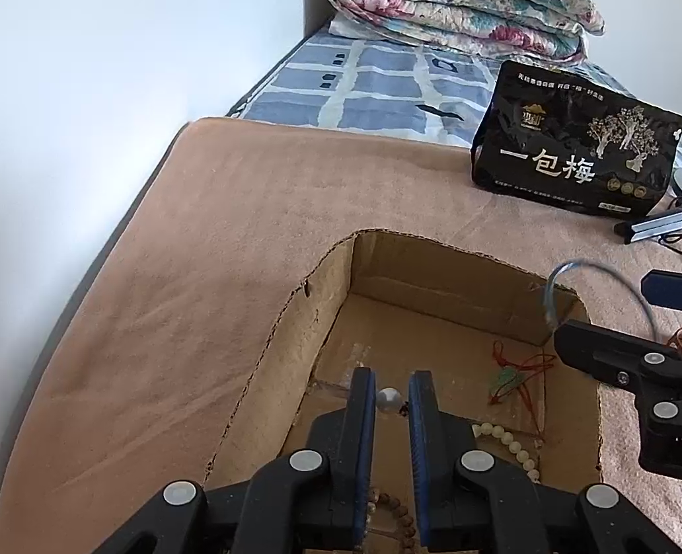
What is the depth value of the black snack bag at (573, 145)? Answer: ~0.367m
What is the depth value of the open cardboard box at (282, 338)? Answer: ~0.215m
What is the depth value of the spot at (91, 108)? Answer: ~0.286m
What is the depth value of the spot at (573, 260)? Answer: ~0.355m
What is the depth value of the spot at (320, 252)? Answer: ~0.341m
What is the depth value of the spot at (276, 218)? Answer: ~0.370m
